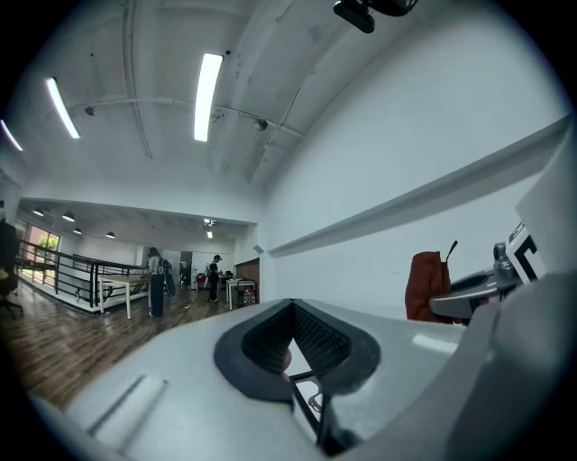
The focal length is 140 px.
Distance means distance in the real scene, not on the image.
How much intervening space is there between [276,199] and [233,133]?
4.308 feet

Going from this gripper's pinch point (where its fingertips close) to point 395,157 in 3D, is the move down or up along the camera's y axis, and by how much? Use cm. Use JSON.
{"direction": "up", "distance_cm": 56.3}

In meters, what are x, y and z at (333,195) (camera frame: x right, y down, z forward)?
(0.403, -0.339, 1.238)

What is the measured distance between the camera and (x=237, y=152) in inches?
85.11

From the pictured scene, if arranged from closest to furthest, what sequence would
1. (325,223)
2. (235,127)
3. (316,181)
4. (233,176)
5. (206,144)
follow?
(325,223), (316,181), (235,127), (206,144), (233,176)

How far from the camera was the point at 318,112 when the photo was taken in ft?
4.669

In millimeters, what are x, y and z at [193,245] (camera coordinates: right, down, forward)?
(-3310, 476, 4047)

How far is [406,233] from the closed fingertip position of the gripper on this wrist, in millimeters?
1041

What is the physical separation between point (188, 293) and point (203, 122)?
4.933 m

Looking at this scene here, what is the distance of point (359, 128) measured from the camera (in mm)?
968

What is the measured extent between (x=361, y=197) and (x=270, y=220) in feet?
5.894

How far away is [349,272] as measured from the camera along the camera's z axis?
116.7cm

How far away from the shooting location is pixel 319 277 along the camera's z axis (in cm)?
148.8

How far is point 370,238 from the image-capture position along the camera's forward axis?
102.2cm

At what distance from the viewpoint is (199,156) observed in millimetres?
2156

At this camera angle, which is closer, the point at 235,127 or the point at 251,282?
the point at 235,127

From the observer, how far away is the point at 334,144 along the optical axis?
4.040ft

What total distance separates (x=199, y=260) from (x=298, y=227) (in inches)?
166.67

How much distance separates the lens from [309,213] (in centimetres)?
152.5

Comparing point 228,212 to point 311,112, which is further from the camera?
point 228,212

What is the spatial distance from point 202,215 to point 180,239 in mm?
2724

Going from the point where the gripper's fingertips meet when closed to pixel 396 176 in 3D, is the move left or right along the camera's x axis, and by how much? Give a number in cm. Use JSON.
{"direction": "right", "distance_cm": 69.0}

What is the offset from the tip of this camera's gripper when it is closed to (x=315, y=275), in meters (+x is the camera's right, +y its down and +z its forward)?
(0.290, 0.474, 1.435)

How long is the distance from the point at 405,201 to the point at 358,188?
1.203 ft

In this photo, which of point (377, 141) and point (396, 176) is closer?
point (396, 176)

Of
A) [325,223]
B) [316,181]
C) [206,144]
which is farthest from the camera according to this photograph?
[206,144]

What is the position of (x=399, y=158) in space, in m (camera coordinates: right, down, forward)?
(0.727, -0.491, 0.697)
